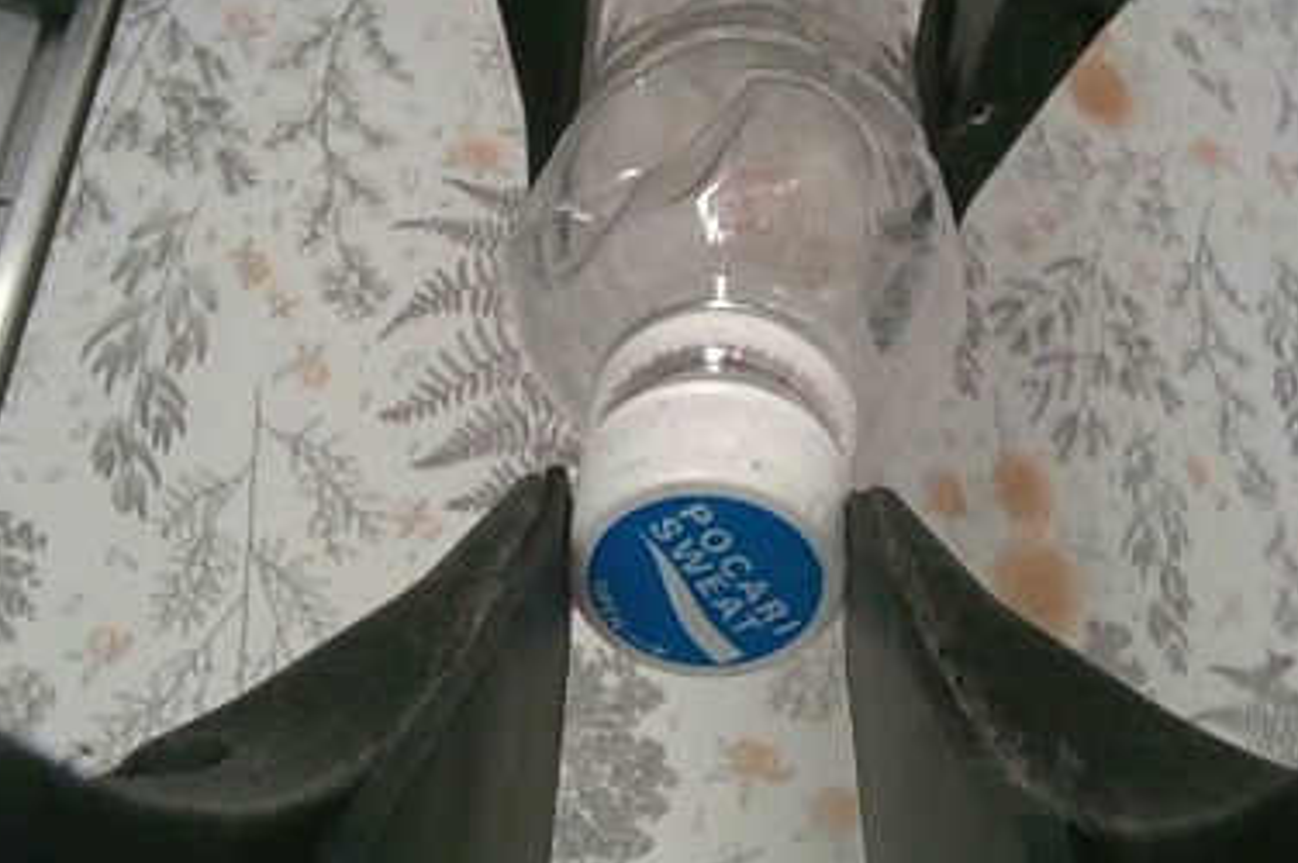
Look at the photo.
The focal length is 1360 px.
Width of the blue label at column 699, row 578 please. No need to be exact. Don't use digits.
Twenty-four millimetres
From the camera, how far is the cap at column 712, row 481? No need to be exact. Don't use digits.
One hundred thirty-five millimetres
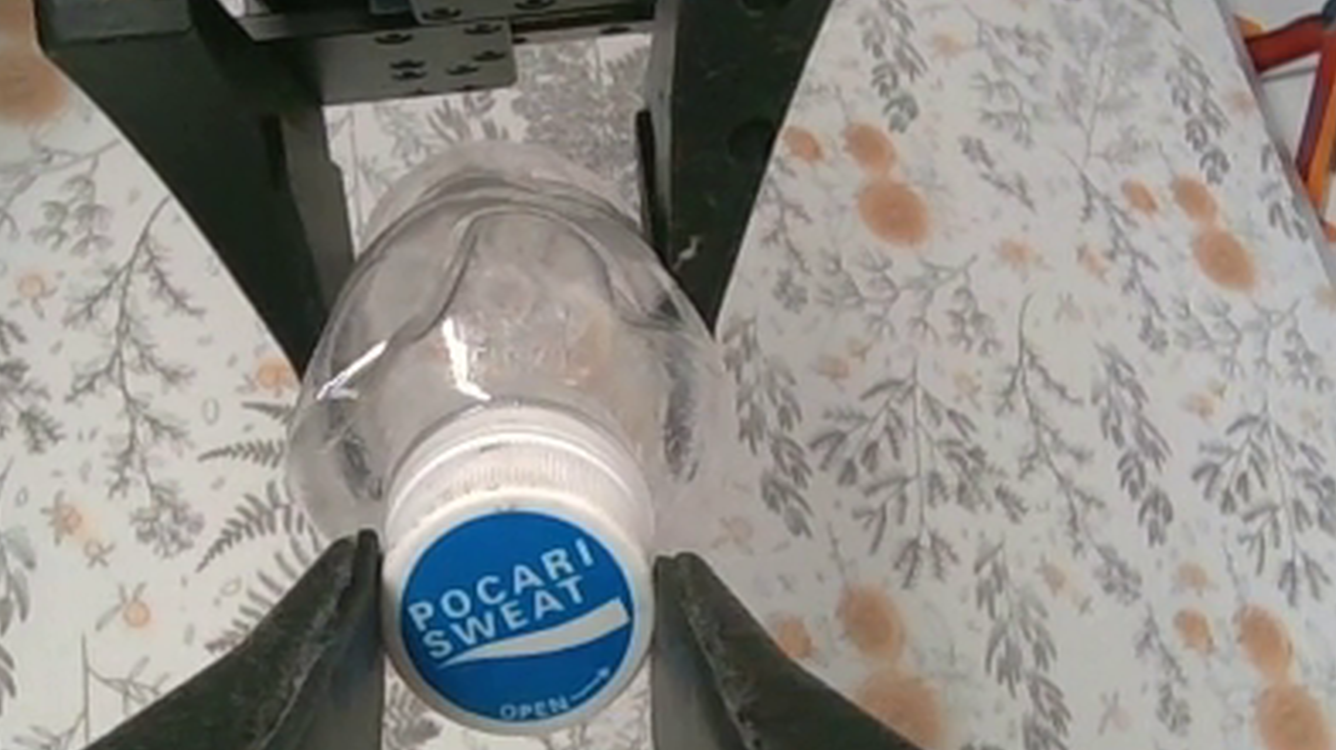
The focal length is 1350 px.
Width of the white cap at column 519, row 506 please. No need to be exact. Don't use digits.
Twenty-seven millimetres
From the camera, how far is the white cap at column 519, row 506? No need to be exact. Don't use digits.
One hundred thirty-five millimetres
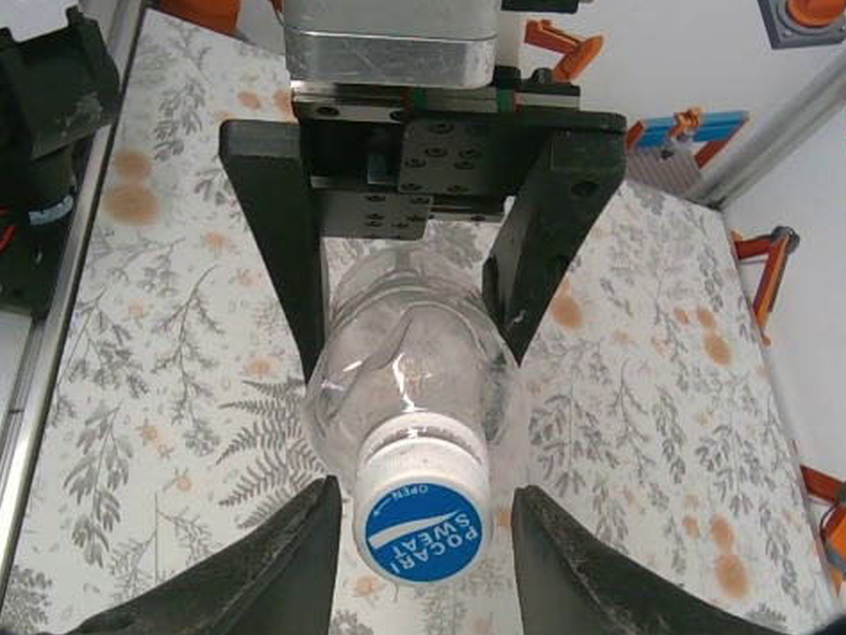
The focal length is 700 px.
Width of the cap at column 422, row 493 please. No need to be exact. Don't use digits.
Twenty-eight millimetres
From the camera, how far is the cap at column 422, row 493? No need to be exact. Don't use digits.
One hundred forty-two millimetres
